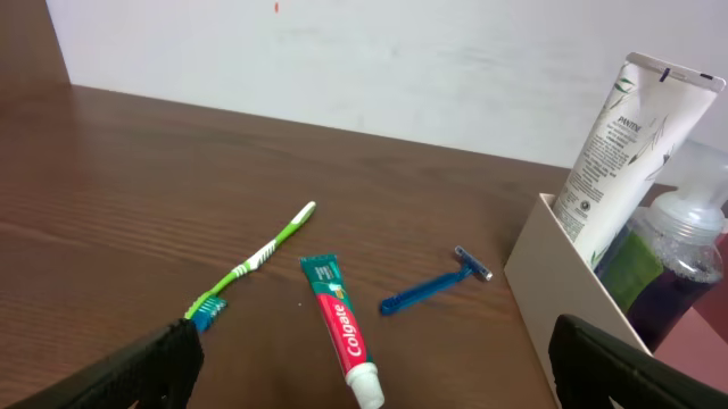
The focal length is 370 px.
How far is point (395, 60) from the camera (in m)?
0.541
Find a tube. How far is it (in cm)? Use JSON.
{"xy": [320, 266], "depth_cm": 32.4}
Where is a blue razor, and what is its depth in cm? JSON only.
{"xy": [415, 294], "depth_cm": 31.9}
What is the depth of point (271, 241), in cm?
34.6
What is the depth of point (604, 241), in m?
0.275
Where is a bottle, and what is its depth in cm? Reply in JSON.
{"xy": [658, 270], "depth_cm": 25.5}
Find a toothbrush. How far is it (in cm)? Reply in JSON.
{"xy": [208, 306], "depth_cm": 27.7}
